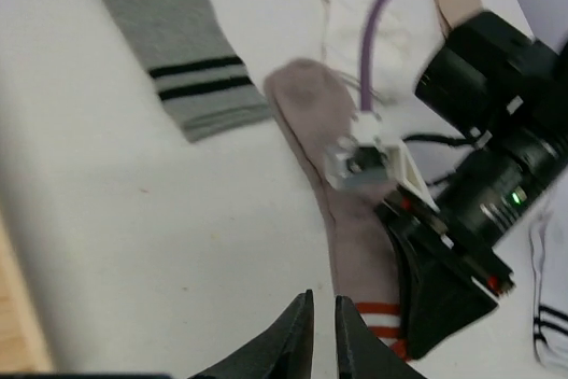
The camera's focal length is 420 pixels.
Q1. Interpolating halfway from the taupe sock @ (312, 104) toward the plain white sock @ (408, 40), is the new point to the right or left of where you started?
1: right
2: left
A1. 1

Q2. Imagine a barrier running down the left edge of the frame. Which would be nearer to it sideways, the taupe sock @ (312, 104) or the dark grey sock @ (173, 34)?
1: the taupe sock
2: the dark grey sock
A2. 2

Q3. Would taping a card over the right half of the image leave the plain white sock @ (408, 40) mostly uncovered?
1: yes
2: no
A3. 2

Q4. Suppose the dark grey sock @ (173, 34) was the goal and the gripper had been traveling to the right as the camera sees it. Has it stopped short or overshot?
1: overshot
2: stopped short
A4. 1

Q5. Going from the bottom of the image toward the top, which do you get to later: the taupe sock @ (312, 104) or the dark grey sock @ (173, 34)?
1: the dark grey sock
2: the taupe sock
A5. 1

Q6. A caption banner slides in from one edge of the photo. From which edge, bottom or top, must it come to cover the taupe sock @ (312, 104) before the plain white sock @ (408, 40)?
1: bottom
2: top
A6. 1

